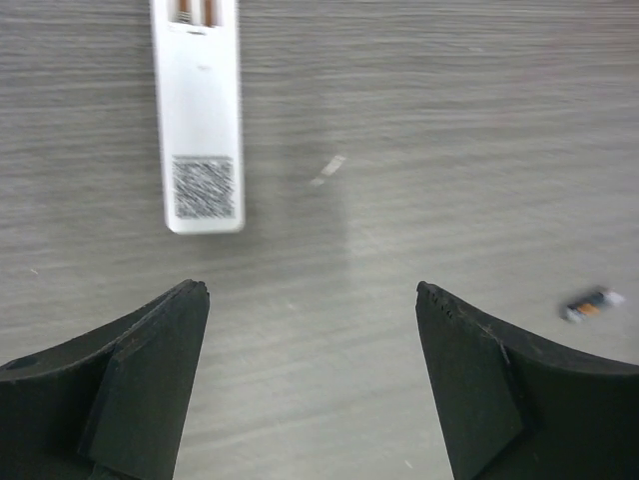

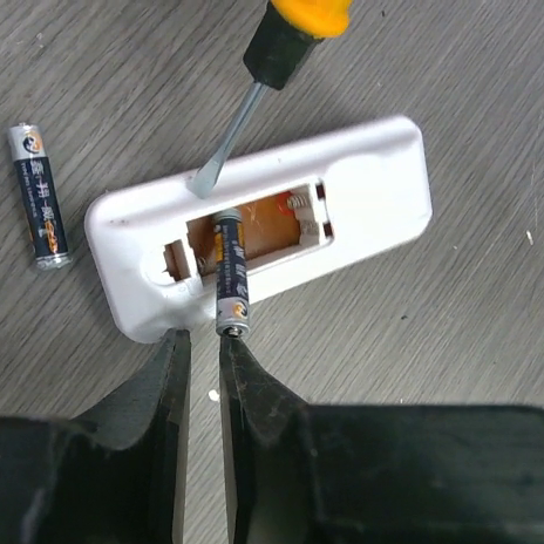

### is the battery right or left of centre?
Left.

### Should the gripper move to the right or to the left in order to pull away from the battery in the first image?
Left.

